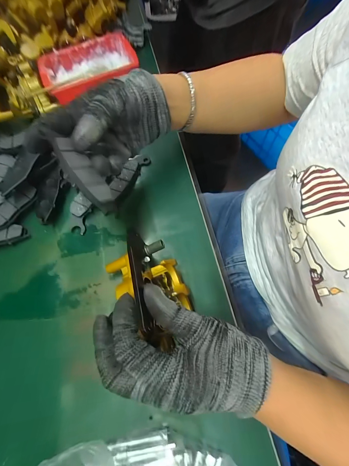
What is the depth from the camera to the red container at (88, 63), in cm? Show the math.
Opposite edges: (43, 85), (129, 42)
Real size parallel to the image plane ≈ 16.0 cm
Size in the image = √((129 − 43)² + (85 − 42)²) = 96 px
Focal length ≈ 210 px
Depth = focal length × real size ÷ size in the image = 210 × 16.0 ÷ 96 = 35.0 cm
